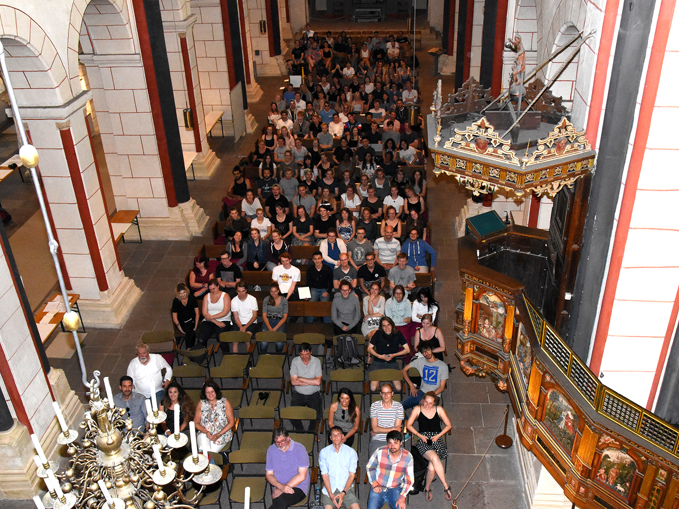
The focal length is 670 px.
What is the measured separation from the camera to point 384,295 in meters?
9.60

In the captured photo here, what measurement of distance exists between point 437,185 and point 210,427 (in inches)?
354

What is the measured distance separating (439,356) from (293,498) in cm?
271

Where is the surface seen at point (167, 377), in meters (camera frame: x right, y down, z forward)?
(-2.15, 1.53, 8.44)

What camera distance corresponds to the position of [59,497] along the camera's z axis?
3.40m

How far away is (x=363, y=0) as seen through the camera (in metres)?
33.6

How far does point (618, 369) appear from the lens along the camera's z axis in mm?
6278

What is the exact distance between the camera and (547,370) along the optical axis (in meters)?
5.40

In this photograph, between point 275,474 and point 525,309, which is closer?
point 525,309

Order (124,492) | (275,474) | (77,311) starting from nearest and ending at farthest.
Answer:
(124,492) < (275,474) < (77,311)

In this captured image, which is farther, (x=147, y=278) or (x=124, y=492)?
(x=147, y=278)

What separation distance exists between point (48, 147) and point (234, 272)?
3.11 meters

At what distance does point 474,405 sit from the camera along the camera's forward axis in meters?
8.88

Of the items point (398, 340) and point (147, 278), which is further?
point (147, 278)

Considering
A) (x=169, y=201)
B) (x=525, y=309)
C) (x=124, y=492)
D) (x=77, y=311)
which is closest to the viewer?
(x=124, y=492)

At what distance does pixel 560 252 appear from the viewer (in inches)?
259

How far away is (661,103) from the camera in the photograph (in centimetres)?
521

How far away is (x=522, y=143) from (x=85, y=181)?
21.2 ft

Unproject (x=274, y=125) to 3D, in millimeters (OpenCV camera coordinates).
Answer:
(-1534, -3042, 15886)

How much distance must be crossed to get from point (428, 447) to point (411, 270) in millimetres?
2870

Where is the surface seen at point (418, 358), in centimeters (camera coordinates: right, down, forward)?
(97, 129, 829)

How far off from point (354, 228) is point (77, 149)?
4301 millimetres

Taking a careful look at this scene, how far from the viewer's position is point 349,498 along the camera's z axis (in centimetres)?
707
